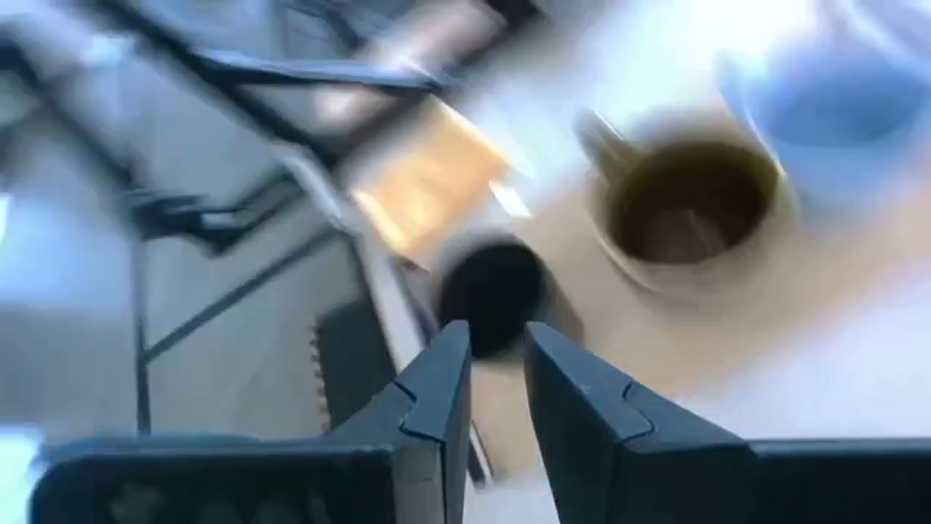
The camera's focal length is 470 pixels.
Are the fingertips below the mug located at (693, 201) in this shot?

yes

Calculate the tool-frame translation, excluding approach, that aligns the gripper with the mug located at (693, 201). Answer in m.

right: 0.160 m; down: 0.025 m

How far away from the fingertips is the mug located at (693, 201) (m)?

approx. 0.299 m

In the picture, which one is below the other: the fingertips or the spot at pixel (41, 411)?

the spot at pixel (41, 411)

